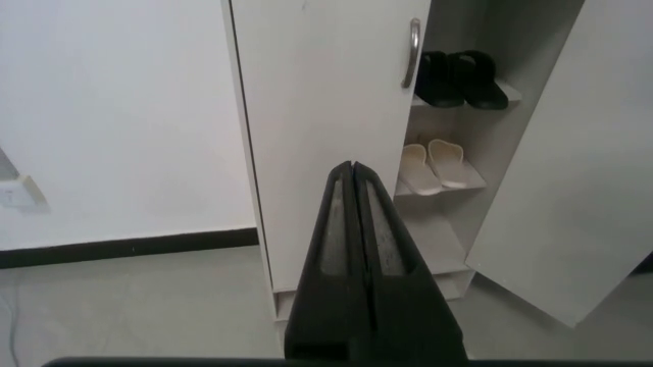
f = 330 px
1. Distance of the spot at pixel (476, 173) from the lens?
79.1 cm.
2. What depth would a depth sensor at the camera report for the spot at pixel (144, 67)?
71.3 cm.
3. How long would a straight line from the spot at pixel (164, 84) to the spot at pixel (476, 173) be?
74.9 cm.
